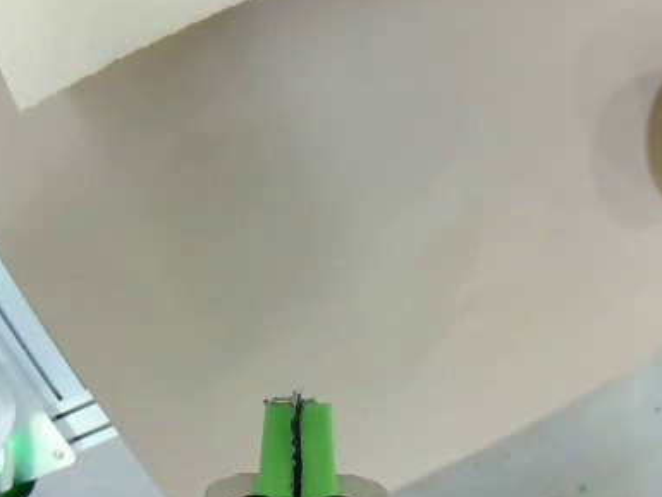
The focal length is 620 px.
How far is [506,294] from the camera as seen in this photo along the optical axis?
0.418 meters

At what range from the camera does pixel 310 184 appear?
1.197 ft

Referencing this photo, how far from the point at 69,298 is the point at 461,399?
0.279 metres

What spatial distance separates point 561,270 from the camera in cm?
42.1

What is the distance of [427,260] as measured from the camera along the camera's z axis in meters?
0.396

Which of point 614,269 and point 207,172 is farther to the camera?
point 614,269

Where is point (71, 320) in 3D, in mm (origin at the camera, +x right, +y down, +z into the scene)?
(-160, 44, 361)

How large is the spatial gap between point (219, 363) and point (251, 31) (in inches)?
8.10

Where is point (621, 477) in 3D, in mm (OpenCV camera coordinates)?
(930, 700, 1727)

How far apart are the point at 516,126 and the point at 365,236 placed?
0.119 meters

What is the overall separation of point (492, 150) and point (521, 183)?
1.24 inches

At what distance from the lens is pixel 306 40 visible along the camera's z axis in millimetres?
337

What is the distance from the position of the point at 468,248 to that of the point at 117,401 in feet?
0.823

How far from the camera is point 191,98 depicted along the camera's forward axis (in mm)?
335

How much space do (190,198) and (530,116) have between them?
0.218 m

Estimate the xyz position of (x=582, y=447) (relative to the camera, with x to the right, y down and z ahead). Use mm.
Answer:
(735, 562, 1641)

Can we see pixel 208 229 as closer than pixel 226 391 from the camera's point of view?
Yes

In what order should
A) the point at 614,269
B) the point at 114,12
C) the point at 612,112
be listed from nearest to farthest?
the point at 114,12 < the point at 612,112 < the point at 614,269

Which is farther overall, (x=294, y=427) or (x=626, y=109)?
(x=626, y=109)

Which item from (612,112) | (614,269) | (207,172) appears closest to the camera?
(207,172)

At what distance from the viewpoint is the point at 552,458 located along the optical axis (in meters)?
1.628

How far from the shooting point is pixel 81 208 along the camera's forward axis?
34.2cm

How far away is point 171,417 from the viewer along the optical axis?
397 millimetres
